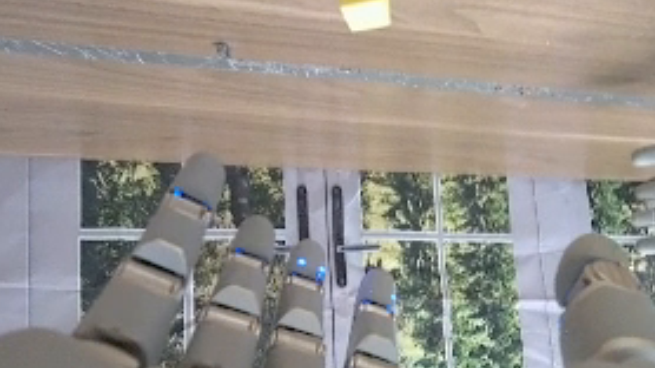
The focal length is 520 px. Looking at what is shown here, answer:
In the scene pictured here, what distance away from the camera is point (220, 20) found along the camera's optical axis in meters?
0.37

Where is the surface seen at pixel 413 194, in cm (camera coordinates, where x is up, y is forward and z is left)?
(-1.6, 71.0, -11.9)

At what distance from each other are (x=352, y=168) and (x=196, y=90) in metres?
0.27

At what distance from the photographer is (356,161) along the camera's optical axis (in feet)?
2.17

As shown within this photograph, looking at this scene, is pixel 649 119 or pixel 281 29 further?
pixel 649 119

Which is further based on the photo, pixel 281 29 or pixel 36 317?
pixel 36 317

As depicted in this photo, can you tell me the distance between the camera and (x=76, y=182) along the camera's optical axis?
0.63 metres

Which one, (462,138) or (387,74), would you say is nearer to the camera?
(387,74)

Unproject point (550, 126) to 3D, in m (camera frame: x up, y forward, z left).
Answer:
(0.056, 0.558, -0.241)

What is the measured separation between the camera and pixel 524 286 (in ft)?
2.34

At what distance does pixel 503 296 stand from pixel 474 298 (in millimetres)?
45

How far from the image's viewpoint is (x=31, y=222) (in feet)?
1.98

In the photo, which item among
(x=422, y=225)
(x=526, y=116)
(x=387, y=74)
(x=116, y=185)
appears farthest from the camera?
(x=422, y=225)

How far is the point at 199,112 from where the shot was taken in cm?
51.2

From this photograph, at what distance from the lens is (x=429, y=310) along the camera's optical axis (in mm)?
669

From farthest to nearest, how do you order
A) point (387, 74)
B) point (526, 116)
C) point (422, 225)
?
point (422, 225), point (526, 116), point (387, 74)

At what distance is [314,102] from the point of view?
496 mm

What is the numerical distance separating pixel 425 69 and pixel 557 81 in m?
0.12

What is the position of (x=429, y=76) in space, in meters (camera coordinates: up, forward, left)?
(0.080, 0.449, -0.088)

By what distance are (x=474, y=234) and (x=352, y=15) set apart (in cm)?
46.9

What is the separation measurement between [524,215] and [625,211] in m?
0.19

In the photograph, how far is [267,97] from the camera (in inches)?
19.08

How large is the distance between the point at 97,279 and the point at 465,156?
450 millimetres
